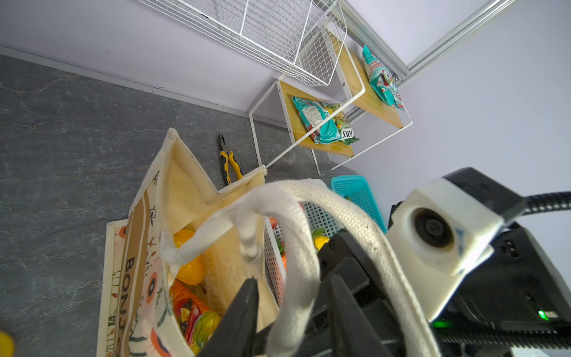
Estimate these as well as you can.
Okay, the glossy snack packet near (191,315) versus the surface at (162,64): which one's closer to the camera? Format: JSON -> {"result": "glossy snack packet near (191,315)"}
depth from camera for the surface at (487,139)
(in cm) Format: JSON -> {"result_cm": 59.2}
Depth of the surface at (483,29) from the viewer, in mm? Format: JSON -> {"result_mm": 602}
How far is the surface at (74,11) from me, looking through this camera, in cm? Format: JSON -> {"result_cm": 35.3}
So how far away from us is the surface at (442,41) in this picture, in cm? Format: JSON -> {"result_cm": 64.5}
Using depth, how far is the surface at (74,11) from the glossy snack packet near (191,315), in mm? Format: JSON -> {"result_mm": 527}
